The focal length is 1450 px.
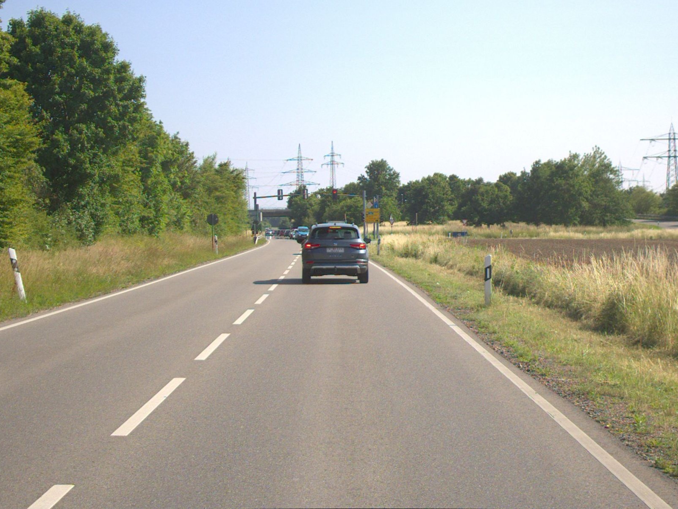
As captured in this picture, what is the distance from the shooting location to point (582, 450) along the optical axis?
32.5ft

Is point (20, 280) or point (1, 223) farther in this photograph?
point (1, 223)

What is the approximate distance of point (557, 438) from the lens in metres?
10.4

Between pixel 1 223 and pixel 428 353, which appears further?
pixel 1 223

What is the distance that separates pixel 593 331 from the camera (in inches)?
861

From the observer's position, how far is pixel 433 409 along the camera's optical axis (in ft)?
40.1

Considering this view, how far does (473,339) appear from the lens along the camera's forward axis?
19.5 m

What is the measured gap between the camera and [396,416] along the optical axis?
38.0ft

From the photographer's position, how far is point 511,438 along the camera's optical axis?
10.5 metres

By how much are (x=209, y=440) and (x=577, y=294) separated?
19656 mm

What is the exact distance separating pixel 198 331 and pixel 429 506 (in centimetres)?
1277

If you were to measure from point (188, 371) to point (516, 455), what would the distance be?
604 centimetres

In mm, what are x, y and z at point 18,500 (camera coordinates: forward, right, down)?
(7946, -1746, 1330)

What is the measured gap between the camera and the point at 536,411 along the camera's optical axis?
1189cm

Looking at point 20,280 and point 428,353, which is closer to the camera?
point 428,353

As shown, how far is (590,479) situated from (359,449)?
1807mm

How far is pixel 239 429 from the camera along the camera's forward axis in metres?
10.9

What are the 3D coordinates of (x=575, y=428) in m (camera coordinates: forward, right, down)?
(10.97, 1.79, 1.31)

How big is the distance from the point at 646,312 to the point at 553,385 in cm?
830

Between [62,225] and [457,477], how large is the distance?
124 feet

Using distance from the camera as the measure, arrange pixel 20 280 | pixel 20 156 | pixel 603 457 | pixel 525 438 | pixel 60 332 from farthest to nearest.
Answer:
pixel 20 156 → pixel 20 280 → pixel 60 332 → pixel 525 438 → pixel 603 457

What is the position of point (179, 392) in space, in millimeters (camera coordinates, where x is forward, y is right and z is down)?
(13139, -1445, 1235)

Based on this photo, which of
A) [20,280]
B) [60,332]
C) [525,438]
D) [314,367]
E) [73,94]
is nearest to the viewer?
[525,438]
